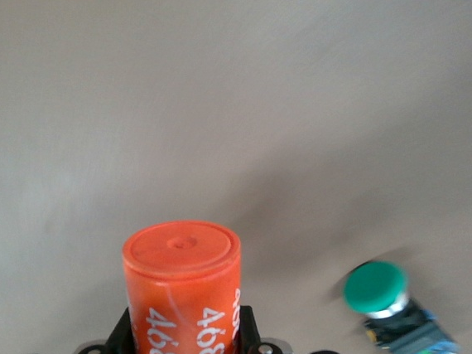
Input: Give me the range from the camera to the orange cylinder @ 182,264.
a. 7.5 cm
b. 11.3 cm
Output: b.
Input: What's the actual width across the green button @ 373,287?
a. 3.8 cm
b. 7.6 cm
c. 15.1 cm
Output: a.
